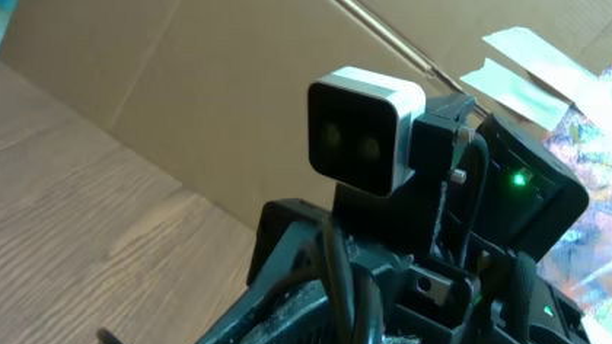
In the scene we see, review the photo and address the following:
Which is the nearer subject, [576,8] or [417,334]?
[417,334]

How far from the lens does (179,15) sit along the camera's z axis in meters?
0.80

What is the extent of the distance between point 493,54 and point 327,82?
0.63 m

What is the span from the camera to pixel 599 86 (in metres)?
0.73

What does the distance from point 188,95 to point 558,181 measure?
2.315 feet

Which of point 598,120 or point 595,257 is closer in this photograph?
point 598,120

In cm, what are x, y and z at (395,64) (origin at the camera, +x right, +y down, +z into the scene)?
(14.5, -17.2, 76.4)

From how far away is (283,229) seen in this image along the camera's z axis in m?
0.21

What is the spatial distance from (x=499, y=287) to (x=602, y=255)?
761 millimetres

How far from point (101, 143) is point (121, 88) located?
0.332 feet

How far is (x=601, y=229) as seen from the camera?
2.683 feet

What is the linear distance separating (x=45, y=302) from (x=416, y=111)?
1.792 feet

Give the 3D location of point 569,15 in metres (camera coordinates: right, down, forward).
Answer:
(0.401, -0.241, 0.690)

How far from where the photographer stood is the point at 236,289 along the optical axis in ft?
2.51

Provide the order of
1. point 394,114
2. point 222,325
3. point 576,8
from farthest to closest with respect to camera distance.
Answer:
1. point 576,8
2. point 394,114
3. point 222,325

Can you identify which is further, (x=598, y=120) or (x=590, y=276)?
(x=590, y=276)

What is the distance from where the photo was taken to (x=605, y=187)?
787mm

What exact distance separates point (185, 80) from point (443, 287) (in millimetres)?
726

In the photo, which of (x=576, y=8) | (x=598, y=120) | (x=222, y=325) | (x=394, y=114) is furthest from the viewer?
(x=598, y=120)

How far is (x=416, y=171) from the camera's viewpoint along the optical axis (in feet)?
0.61

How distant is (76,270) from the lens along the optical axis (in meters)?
0.63

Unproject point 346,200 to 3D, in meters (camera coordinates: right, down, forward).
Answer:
(0.018, 0.013, 0.213)

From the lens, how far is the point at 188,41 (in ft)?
2.66
